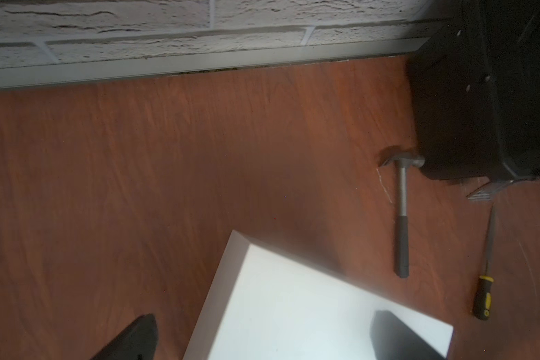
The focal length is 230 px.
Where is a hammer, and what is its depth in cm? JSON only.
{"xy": [405, 159], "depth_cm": 33.8}
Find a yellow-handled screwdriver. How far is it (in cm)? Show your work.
Location: (483, 292)
Endpoints: (480, 319), (495, 223)
Size in pixels = √((495 - 480)² + (319 - 223)²) = 97 px
Physical size ≈ 14.6 cm
Depth = focal length · physical size / size in pixels = 230 · 14.6 / 97 = 34.6 cm
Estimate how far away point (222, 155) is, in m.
0.298
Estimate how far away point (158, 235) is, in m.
0.274
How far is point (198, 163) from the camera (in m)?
0.291
